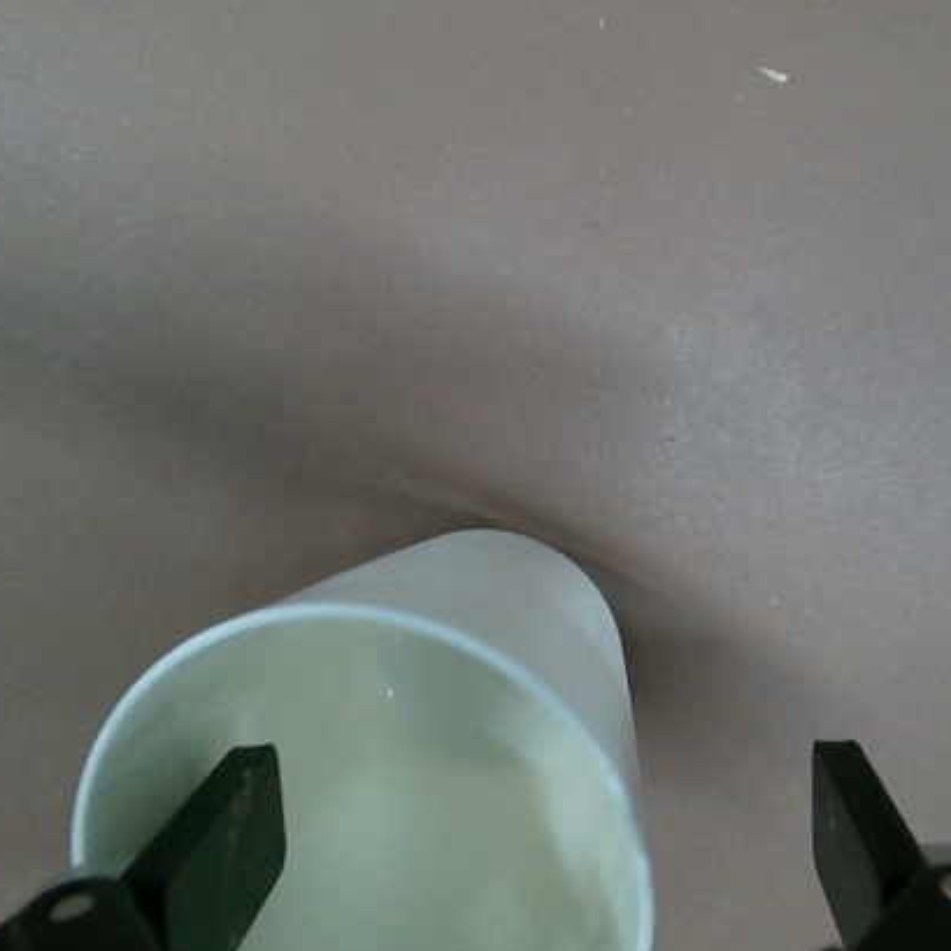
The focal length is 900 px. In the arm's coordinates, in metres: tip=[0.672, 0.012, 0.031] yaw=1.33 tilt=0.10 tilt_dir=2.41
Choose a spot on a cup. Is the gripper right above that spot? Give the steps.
Cup: pixel (438, 691)
Where the gripper would land: (547, 701)
Gap right in the image: about -0.024 m
Gap up in the image: about 0.001 m
Image right, in the arm's axes = (cos(yaw), sin(yaw)) = (cos(1.33), sin(1.33)) = (0.238, 0.971)
Image up, in the arm's axes = (-sin(yaw), cos(yaw)) = (-0.971, 0.238)
Move = gap right * image right + gap up * image up = -0.024 * (0.238, 0.971) + 0.001 * (-0.971, 0.238) = (-0.007, -0.023) m
Goal = tip + move = (0.672, 0.012) + (-0.007, -0.023) = (0.665, -0.011) m
Length of the move = sqrt((-0.007)^2 + (-0.023)^2) = 0.024 m
Lined up (within 0.02 m)? 0.024 >= 0.02, so no
